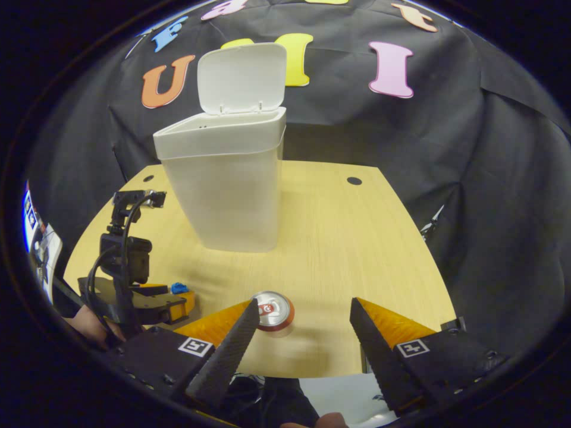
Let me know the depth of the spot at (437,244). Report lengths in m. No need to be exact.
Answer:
~0.76 m
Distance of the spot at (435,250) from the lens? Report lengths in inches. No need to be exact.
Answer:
~31 in
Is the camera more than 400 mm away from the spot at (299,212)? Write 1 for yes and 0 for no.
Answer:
1
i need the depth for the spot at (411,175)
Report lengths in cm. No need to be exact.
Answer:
~67 cm
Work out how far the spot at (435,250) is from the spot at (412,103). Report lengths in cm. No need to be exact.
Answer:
~85 cm
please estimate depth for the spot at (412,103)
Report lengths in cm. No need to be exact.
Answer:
~46 cm
